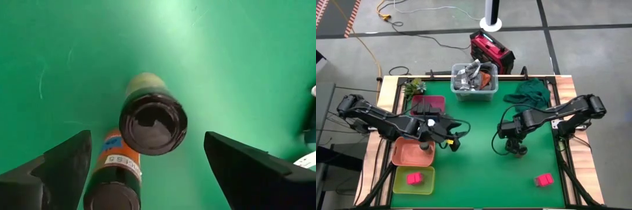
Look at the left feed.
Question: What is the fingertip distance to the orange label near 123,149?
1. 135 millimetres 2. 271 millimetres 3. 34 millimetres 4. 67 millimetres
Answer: 4. 67 millimetres

